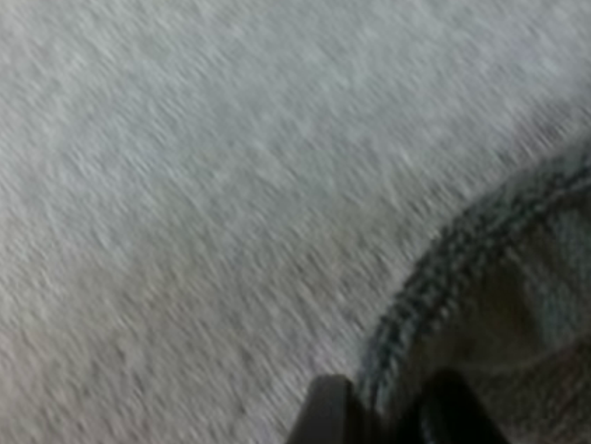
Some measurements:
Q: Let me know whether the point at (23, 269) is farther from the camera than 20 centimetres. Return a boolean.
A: True
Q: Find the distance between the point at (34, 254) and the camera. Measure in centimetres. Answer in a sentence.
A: It's about 27.3 centimetres away.
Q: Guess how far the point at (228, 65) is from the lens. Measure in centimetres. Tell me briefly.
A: About 27.1 centimetres from the camera.
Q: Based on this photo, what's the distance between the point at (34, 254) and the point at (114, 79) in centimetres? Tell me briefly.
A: Straight line: 6.1 centimetres.
